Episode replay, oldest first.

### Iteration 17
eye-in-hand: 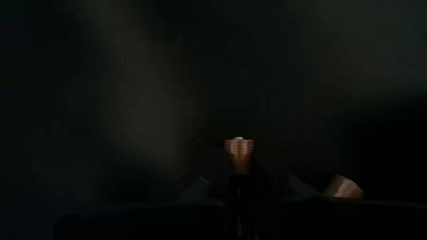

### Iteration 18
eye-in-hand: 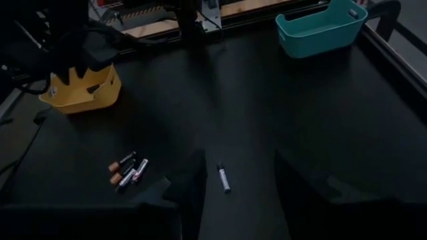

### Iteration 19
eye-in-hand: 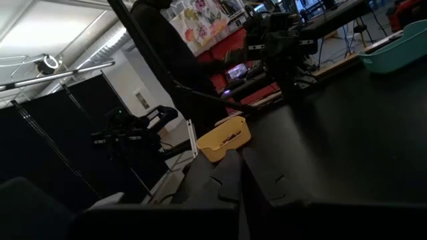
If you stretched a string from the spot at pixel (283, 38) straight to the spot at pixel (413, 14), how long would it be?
about 384.1 centimetres
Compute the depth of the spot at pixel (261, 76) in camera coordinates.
about 105.5 centimetres
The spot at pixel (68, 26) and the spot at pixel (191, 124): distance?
about 394.1 centimetres
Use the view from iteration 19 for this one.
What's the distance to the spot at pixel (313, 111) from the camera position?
about 55.3 centimetres
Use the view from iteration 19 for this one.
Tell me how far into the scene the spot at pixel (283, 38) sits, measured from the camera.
about 48.1 centimetres
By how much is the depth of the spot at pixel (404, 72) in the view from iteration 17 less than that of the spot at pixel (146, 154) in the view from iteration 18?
27.7 centimetres
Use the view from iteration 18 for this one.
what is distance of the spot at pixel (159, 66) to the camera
about 54.6 centimetres
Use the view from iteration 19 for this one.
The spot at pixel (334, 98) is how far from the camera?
about 55.2 centimetres
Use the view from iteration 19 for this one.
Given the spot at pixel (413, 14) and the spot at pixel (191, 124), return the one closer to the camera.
the spot at pixel (191, 124)
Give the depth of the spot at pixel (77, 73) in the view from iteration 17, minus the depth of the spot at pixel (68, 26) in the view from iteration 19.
-345.4 centimetres
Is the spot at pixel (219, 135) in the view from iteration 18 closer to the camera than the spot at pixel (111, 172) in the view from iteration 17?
no
